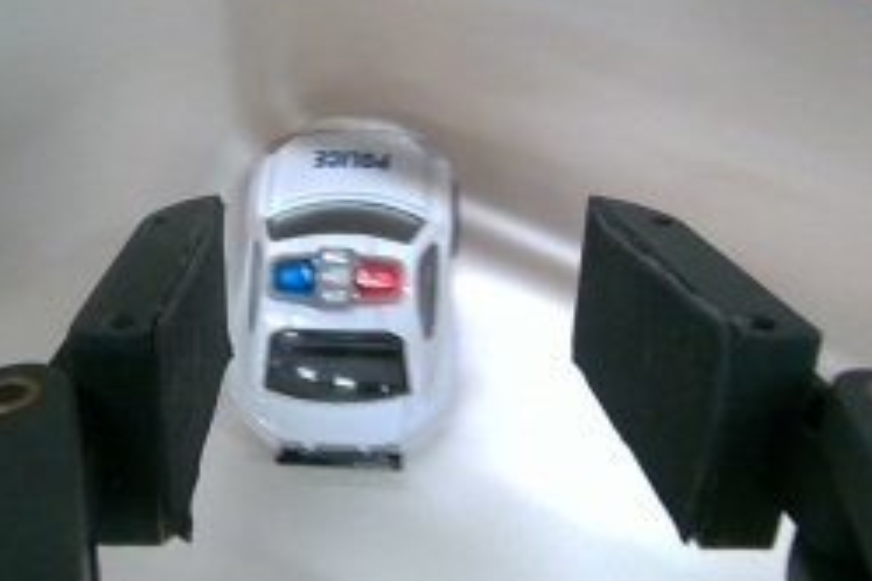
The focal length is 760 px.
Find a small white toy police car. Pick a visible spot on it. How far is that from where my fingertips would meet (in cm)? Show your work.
Where the fingertips would meet: pixel (398, 256), depth ≈ 11.2 cm
Small white toy police car: pixel (341, 369), depth ≈ 12.2 cm
Ahead = object depth − fingertip depth = 12.2 − 11.2 = 1.0 cm
Right of the fingertips ≈ -0.8 cm
Down from the fingertips ≈ 1.9 cm
Distance = √(ahead² + right² + down²) = √(1.0² + (-0.8)² + 1.9²) = 2.3 cm
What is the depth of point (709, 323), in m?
0.072
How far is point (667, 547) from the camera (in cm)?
14.7
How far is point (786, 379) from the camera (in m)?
0.069
